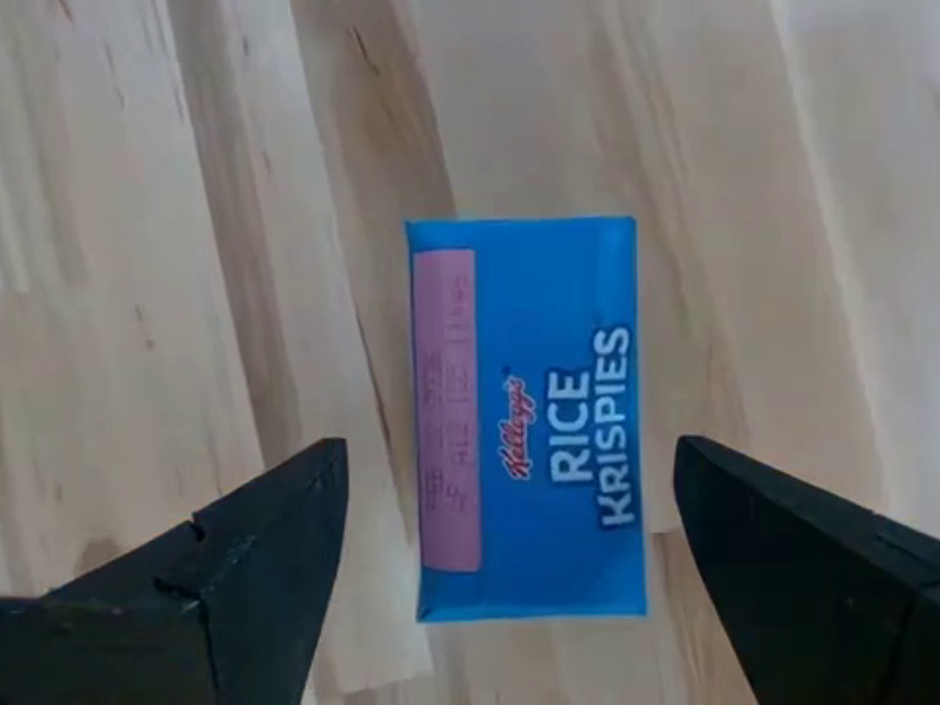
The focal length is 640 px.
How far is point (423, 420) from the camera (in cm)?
11.1
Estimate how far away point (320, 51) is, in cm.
23.6
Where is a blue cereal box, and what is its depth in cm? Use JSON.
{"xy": [521, 282], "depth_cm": 10.9}
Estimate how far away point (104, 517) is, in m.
0.227
